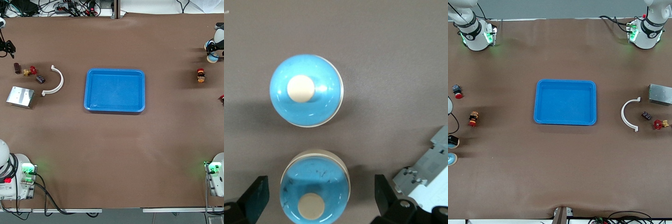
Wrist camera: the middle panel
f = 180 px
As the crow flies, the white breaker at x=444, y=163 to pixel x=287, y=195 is 12.6 centimeters.
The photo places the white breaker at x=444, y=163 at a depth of 14.1 centimeters.
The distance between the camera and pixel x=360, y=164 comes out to 17.2 centimeters.
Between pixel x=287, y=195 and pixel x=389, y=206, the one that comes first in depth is pixel x=389, y=206.
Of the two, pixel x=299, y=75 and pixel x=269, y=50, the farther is pixel x=269, y=50.
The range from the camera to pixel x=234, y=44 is 16.5 centimeters.
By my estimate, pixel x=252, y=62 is 16.6 centimeters from the camera.
